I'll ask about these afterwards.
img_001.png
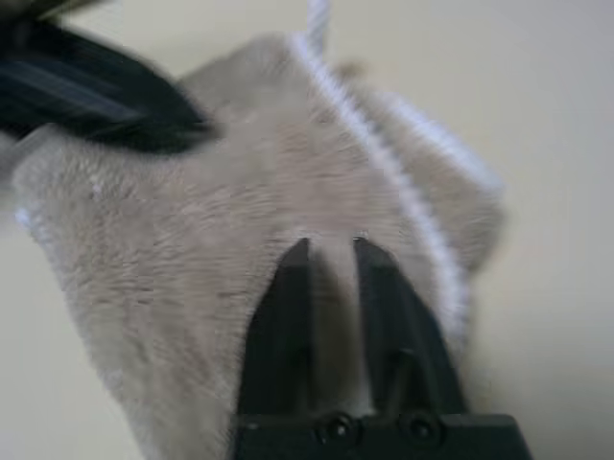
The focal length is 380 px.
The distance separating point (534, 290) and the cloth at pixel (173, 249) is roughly 13.3 cm.
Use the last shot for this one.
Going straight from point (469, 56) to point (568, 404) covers 15.2 cm.
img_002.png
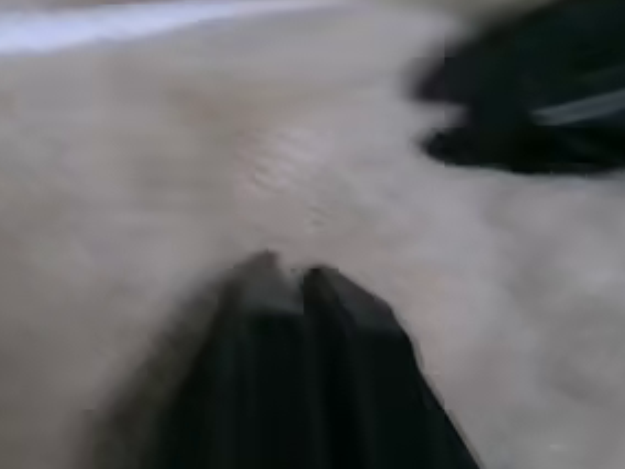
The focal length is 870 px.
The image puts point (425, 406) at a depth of 9.7 cm.
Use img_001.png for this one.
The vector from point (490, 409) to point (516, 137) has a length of 10.7 cm.
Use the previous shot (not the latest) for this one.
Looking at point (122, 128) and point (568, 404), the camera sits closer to point (568, 404).
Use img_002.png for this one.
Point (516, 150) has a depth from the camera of 18.2 cm.
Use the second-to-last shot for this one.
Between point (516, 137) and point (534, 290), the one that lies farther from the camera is point (516, 137).
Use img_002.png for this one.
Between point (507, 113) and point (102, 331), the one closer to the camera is point (102, 331).
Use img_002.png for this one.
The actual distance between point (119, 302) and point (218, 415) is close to 3.5 cm.
